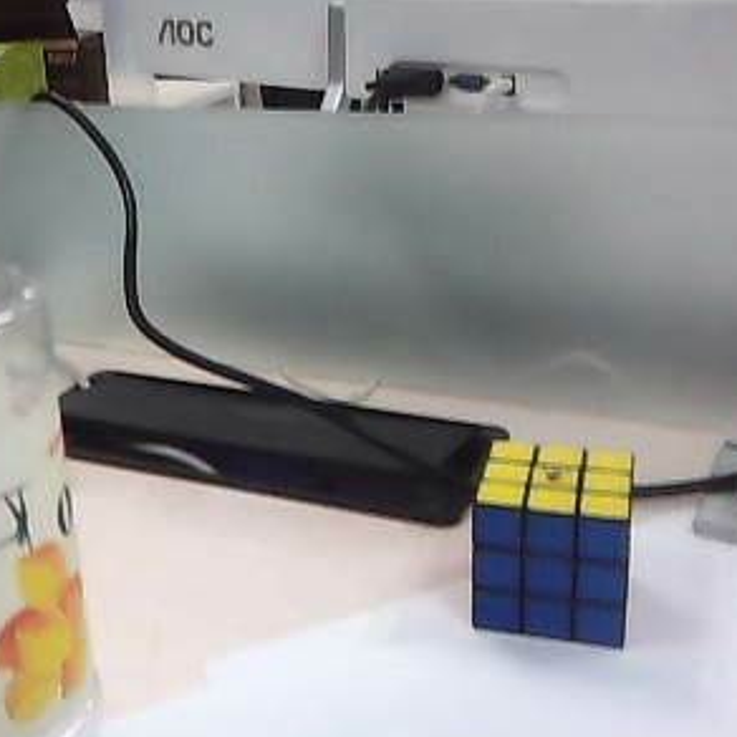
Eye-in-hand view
If I push the colourful cube at pixel (551, 521) from its right side, will it move away from the centre or toward the centre of the photo?
toward the centre
Relative to the colourful cube at pixel (551, 521), is the camera's pointing error a leftward one?
yes
